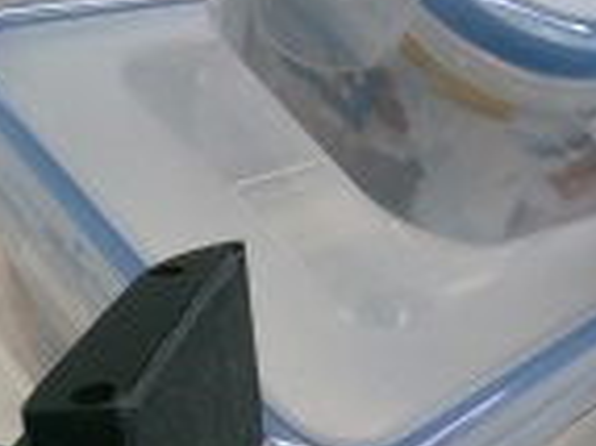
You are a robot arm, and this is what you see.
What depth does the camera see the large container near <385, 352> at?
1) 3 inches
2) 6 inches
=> 2) 6 inches
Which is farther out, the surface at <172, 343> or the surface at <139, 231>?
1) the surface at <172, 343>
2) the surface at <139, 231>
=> 2) the surface at <139, 231>
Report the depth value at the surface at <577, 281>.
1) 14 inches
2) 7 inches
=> 2) 7 inches
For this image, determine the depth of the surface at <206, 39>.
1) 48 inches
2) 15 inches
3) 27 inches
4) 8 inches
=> 4) 8 inches
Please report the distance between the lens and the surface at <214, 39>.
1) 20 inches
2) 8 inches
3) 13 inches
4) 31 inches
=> 2) 8 inches
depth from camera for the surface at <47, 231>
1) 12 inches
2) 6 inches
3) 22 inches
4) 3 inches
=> 2) 6 inches
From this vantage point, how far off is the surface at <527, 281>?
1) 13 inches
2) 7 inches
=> 2) 7 inches
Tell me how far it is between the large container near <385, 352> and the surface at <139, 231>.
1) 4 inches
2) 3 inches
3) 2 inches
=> 3) 2 inches
